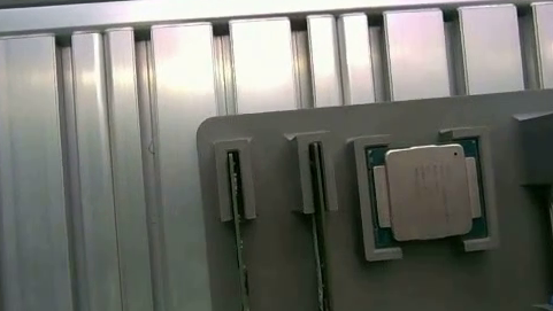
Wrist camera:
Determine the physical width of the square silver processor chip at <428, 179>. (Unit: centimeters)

3.8 centimeters

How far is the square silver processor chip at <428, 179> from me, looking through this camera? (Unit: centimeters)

20.8 centimeters

